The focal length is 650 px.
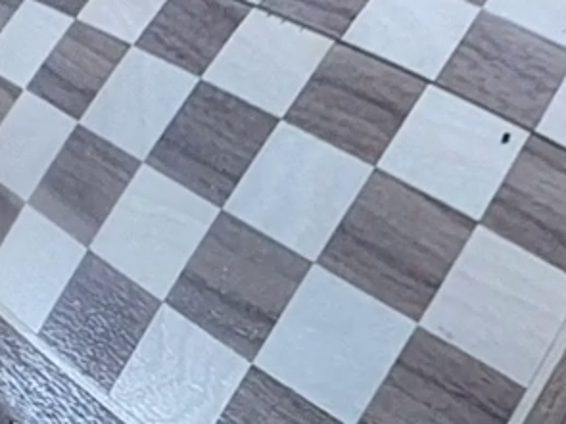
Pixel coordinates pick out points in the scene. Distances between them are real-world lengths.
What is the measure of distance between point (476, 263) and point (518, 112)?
4.3 cm

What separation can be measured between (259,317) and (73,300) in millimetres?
57

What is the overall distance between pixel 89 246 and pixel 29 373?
41 mm

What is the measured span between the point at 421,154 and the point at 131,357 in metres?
0.094

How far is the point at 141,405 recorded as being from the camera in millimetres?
165

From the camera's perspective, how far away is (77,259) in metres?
0.185

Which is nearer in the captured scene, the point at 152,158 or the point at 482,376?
the point at 482,376

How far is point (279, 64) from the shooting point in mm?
186

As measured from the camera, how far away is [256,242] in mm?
170

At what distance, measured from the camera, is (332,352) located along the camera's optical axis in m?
0.156

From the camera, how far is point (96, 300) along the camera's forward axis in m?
0.179

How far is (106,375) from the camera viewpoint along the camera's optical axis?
171mm

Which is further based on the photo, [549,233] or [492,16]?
[492,16]

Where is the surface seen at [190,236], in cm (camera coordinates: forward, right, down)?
(17.6, -2.5, 0.7)

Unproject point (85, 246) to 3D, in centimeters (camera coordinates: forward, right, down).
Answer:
(18.5, -5.8, 0.9)

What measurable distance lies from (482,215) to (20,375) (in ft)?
0.453

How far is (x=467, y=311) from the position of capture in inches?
5.91

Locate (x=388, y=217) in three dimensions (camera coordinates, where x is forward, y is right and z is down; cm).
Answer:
(16.3, 2.7, 0.1)

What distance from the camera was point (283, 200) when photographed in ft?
0.565

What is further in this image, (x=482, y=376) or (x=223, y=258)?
(x=223, y=258)

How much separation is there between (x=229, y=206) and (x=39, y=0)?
0.120 m
